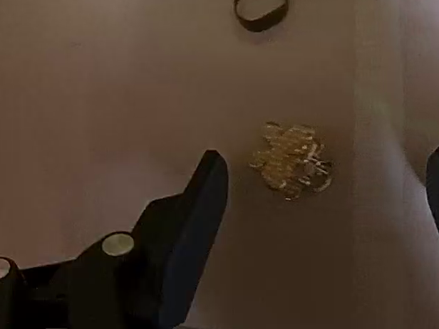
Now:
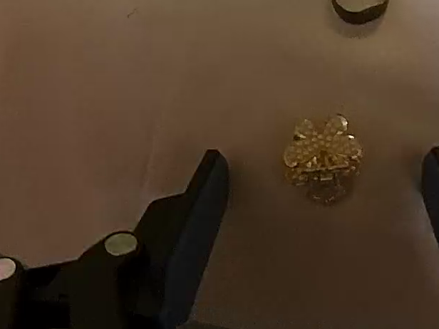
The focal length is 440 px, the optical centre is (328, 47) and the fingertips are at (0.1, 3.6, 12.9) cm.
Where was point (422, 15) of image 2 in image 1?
[324, 15]
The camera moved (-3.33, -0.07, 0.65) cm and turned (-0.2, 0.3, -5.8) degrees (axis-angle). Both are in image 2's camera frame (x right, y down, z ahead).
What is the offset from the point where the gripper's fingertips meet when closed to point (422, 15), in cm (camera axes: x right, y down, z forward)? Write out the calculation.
Match in image 1: (324, 15)
Lens distortion: small
With the camera's turn undone = (324, 15) rotated by (0.2, -0.3, 5.8) degrees = (325, 13)
Parallax in x = 325 - 422 = -97 px
Pixels from centre = 325 - 328 = -3 px
Depth = (focal length * move right - pixels from centre * move ahead) / parallax = (440 * (-3.33) - (-3) * 0.65) / (-97) = (-1465.2 - (-1.95)) / (-97) = -1463.25 / (-97) = 15.1 cm
Right of the camera = (x - centre x) * depth / focal length = (422 - 328) * 15.1 / 440 = 3.2 cm
Down from the camera = (y - centre y) * depth / focal length = (15 - 47) * 15.1 / 440 = -1.1 cm
Offset = (right, down, depth) - fingertips = (3.2, -1.1, 15.1) - (0.1, 3.6, 12.9) = (3.1, -4.7, 2.2) cm
Is that point where the fingertips would close? no
